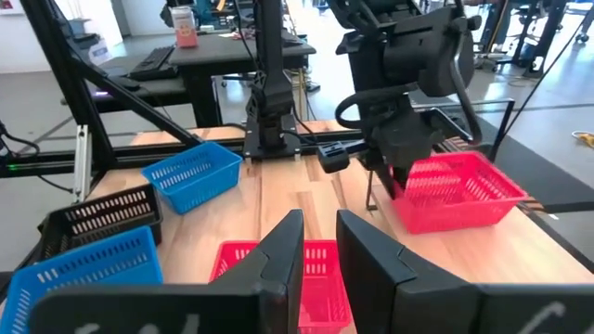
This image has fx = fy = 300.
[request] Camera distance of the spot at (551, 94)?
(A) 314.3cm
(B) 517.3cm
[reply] A
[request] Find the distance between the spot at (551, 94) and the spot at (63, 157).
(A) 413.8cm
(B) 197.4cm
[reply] A
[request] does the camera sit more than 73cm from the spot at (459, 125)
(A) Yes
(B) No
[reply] B
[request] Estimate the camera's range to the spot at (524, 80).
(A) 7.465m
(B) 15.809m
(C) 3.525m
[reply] C
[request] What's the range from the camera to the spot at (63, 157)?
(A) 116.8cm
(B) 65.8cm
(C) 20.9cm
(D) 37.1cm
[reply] B
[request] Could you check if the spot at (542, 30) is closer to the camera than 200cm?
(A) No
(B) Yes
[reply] A
